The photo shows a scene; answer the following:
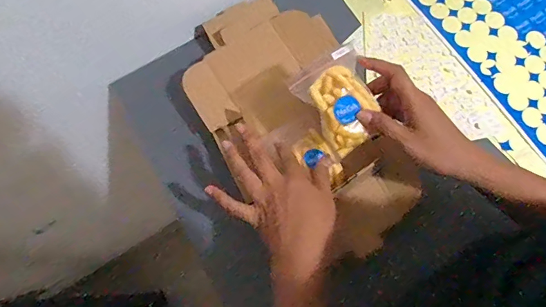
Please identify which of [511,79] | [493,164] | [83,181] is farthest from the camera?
[83,181]

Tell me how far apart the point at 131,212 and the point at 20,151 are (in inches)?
11.15

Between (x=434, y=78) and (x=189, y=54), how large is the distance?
39.1cm

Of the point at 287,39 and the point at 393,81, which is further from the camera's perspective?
the point at 287,39

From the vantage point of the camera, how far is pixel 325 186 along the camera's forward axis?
1.585 feet

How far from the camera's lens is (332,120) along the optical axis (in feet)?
1.487

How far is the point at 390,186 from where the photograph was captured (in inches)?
21.04

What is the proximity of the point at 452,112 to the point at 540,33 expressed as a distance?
19.3 cm

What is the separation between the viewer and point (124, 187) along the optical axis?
3.488ft

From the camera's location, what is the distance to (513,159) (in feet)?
1.785

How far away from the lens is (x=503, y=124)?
21.95 inches

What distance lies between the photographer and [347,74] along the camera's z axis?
44.8cm

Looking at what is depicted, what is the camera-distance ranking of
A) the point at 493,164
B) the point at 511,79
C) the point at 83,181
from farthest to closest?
the point at 83,181 > the point at 511,79 > the point at 493,164

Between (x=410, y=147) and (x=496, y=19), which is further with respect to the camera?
(x=496, y=19)

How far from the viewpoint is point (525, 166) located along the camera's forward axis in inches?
21.22

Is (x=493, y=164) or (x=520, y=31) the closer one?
(x=493, y=164)

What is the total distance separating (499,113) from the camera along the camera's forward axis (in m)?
0.561

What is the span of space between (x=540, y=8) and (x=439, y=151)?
0.377 meters

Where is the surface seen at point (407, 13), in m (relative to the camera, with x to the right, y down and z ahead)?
(0.207, -0.214, 0.620)

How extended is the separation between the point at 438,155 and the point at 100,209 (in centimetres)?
85.6

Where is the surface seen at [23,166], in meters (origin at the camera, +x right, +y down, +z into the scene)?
(-0.475, 0.018, 0.942)

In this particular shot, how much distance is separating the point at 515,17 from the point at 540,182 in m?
0.307

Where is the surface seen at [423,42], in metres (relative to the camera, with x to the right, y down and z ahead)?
(0.226, -0.165, 0.606)
